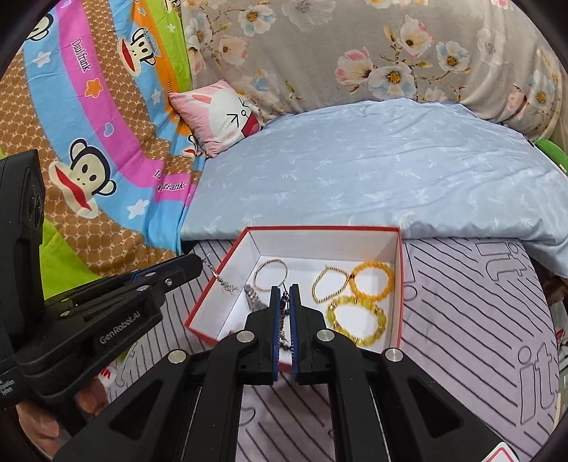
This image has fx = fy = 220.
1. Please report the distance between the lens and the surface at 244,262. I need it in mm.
~340 mm.
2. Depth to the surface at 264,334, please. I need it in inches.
~3.2 in.
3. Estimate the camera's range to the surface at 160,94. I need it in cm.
~59.5 cm.
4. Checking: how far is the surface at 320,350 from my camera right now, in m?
~0.074 m.
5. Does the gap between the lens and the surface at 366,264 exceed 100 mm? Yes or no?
Yes.
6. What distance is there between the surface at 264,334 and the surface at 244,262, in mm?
~264 mm.
